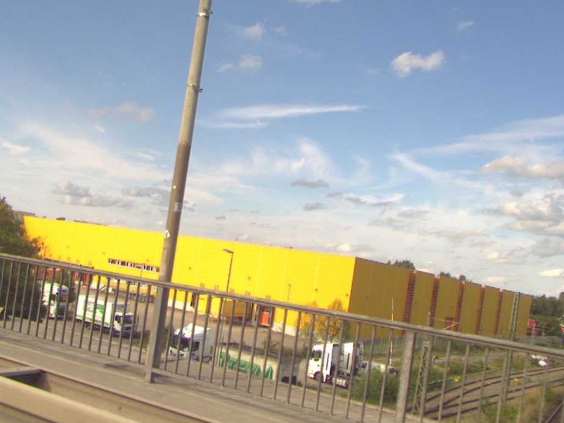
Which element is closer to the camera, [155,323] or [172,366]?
[155,323]

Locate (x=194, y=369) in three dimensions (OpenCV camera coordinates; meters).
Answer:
(-6.91, 11.93, 46.42)

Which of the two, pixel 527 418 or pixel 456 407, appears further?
pixel 456 407

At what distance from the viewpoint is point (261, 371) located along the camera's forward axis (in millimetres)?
46156

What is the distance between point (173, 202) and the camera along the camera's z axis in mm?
6326

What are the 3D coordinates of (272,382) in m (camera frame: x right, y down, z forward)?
(-0.83, 12.55, 45.54)

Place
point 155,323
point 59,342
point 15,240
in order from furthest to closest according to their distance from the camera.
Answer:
point 15,240 > point 59,342 > point 155,323

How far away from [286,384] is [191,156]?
138ft

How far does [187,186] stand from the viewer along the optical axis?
21.4 ft

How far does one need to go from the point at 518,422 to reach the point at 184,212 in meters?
50.3

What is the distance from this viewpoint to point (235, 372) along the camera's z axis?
47.5 metres

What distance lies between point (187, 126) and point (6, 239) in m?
35.7

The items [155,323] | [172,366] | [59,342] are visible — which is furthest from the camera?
[172,366]

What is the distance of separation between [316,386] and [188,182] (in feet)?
149

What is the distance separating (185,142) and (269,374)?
41.6 m

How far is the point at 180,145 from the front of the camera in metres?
6.38

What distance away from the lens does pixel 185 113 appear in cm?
645

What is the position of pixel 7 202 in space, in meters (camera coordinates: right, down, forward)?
(-19.00, -0.63, 40.34)

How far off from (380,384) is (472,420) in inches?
312

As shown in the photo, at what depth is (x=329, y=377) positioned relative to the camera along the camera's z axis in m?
57.9

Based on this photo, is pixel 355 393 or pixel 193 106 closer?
pixel 193 106

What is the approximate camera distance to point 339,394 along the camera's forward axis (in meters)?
53.7

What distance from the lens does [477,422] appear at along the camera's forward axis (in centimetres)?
5038
